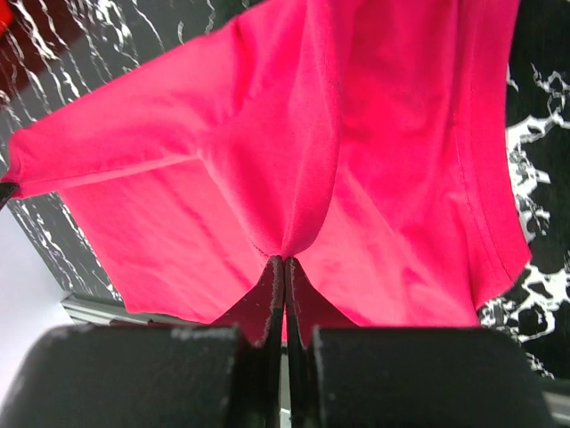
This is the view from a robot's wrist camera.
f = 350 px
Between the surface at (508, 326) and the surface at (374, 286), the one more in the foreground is the surface at (508, 326).
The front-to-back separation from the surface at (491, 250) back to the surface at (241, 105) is 0.04 meters.
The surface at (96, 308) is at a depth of 0.71 meters.
